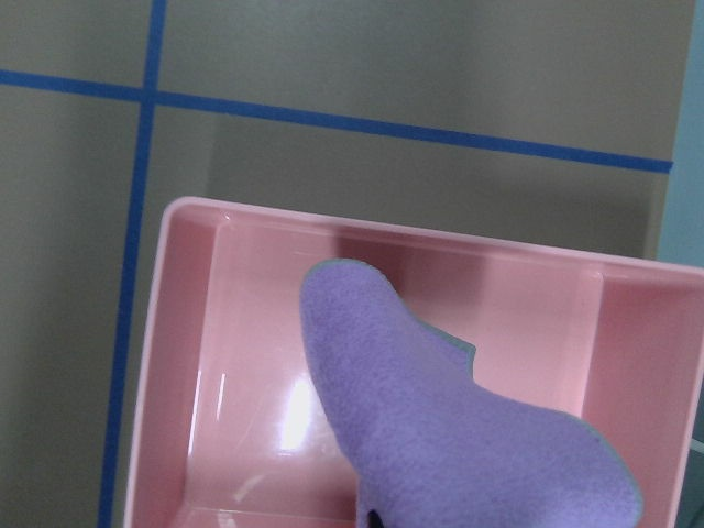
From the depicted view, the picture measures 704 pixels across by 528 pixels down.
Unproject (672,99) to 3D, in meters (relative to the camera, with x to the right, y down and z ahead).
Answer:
(0.247, -0.126, 0.392)

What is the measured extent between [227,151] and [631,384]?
331 millimetres

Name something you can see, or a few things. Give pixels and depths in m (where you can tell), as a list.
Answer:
- purple cloth [441, 439]
- pink tray [221, 329]: 0.372 m

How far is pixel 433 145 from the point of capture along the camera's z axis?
382 mm

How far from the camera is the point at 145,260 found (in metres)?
0.37

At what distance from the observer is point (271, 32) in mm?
367

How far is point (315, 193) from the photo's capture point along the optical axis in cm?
37.7

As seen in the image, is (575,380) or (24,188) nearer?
(24,188)

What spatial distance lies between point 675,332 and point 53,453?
0.44m

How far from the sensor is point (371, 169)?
0.38 metres

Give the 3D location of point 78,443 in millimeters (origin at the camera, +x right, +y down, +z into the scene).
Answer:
(-205, 135, 378)

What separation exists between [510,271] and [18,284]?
363 mm

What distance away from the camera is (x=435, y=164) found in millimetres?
383

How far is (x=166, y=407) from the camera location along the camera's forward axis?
317 millimetres

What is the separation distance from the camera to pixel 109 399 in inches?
14.85

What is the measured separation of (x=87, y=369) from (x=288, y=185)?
20.1 cm

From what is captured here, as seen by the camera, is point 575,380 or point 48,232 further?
point 575,380
